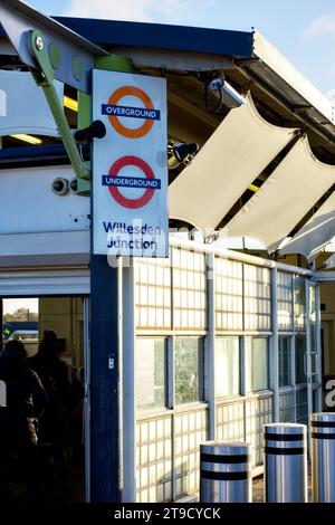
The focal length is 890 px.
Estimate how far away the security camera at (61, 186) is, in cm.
810.9
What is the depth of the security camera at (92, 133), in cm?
677.3
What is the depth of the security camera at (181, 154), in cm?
769.5
